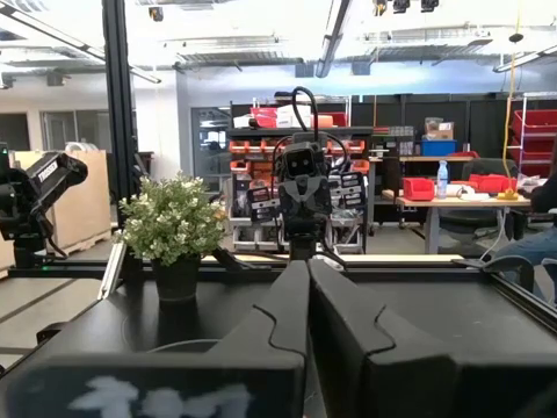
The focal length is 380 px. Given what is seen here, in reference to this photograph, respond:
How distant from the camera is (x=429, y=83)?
4534 millimetres

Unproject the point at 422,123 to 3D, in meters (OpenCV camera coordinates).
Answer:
(1.407, -0.832, 3.705)

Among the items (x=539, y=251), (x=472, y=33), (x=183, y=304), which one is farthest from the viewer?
(x=472, y=33)

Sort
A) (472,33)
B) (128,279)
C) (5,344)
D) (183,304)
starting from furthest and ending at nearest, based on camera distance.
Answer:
(472,33) → (5,344) → (128,279) → (183,304)

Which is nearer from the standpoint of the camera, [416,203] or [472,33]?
[416,203]

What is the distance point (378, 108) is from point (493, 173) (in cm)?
143.8

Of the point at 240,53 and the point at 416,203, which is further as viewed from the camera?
the point at 240,53

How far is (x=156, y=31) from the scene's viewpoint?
4303 millimetres

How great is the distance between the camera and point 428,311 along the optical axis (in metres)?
0.588

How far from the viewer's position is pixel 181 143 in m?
4.917

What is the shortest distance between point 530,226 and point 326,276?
3.309 meters

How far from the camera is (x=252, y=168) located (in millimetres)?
2279

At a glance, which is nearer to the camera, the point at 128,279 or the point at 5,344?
the point at 128,279

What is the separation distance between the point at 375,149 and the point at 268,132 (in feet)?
2.202

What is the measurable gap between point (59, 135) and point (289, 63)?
121.21 inches

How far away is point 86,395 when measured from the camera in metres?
0.036

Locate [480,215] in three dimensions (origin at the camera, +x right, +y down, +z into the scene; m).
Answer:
(1.548, 0.049, 2.910)

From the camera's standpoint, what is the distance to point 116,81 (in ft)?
2.256

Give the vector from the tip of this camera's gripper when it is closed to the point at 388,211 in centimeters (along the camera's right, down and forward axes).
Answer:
(102.9, 0.8, 348.9)

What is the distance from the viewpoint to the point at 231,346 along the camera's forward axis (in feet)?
0.193

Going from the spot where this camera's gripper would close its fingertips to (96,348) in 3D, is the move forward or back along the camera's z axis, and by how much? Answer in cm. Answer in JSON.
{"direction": "forward", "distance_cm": 37.0}

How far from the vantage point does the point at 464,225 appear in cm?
301.1

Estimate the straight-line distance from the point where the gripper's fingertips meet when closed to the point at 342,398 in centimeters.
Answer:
4.2

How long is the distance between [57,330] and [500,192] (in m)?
2.461

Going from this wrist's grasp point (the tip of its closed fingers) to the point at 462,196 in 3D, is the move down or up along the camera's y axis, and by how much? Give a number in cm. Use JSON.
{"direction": "up", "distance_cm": 9.2}

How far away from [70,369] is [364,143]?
223.1 cm

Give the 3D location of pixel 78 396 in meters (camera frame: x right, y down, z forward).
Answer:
(-0.020, 0.018, 0.036)
